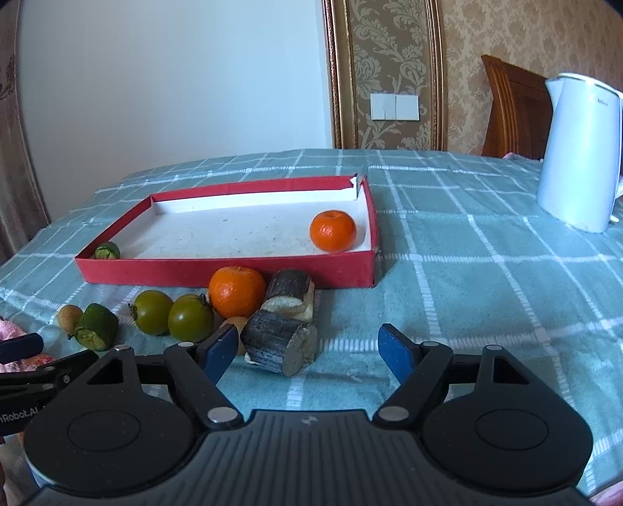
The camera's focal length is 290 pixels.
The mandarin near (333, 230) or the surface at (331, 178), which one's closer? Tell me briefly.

It's the mandarin near (333, 230).

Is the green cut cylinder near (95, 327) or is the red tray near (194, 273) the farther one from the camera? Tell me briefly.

Looks like the red tray.

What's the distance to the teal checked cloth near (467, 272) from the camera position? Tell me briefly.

The depth is 235 millimeters.

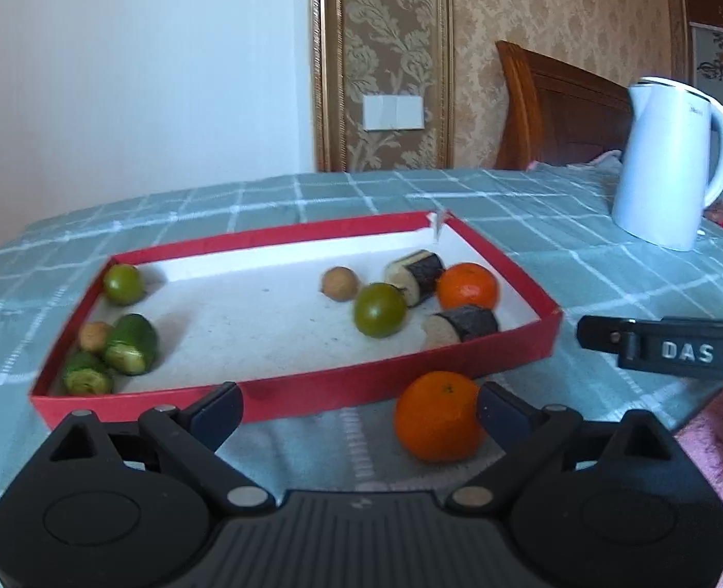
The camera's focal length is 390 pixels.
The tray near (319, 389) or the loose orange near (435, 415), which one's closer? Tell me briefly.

It's the loose orange.

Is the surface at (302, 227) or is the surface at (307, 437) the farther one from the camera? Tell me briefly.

Looks like the surface at (302, 227).

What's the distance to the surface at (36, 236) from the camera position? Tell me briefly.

The depth is 455 millimeters.

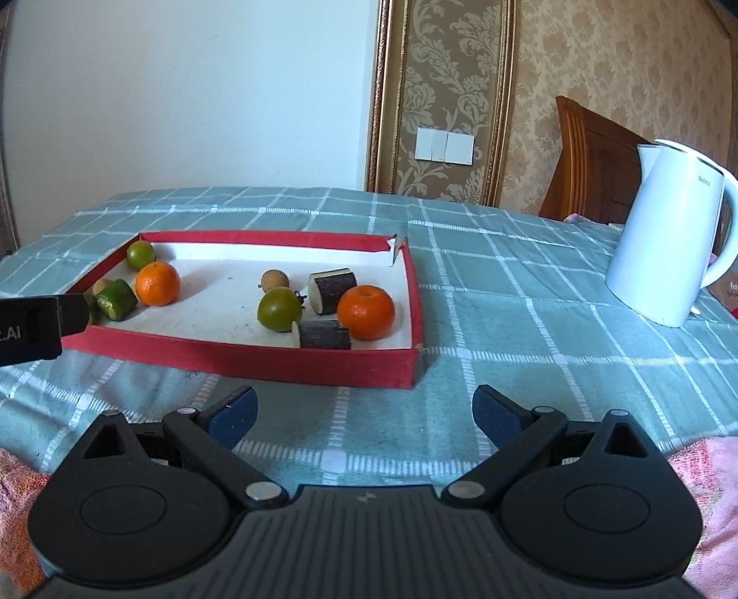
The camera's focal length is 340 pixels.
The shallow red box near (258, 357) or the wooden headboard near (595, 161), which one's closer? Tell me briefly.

It's the shallow red box.

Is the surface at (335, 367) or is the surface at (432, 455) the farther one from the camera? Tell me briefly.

Looks like the surface at (335, 367).

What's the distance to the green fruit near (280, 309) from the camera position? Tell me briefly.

The depth is 251 millimeters.

